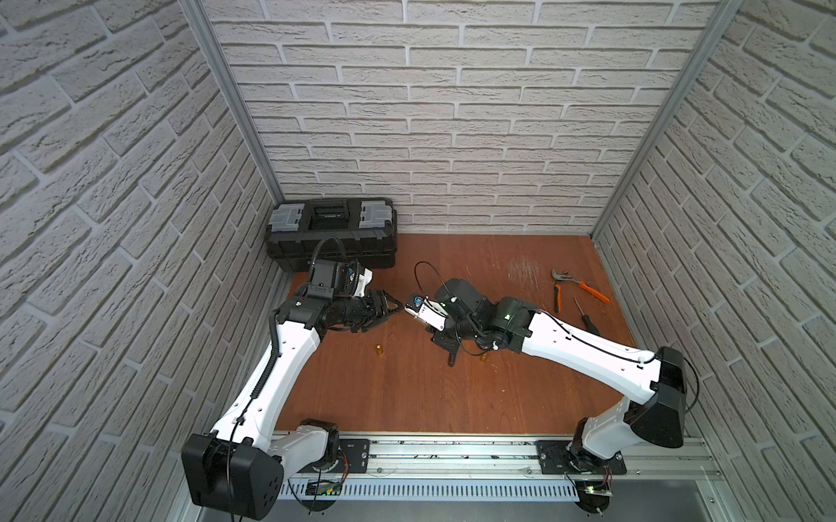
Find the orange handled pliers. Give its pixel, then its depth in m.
(563, 277), 1.087 m
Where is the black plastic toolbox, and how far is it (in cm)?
(314, 233), 99.0 cm
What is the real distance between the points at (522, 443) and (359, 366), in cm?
47.3
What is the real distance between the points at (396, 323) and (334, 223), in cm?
38.2
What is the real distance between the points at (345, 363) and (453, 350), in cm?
39.6
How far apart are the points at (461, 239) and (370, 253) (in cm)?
38.6
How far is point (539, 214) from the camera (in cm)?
120.8
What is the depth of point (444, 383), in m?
0.872
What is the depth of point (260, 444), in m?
0.402
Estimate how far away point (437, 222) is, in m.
1.233
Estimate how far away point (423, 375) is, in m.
0.883
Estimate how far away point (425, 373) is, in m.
0.890
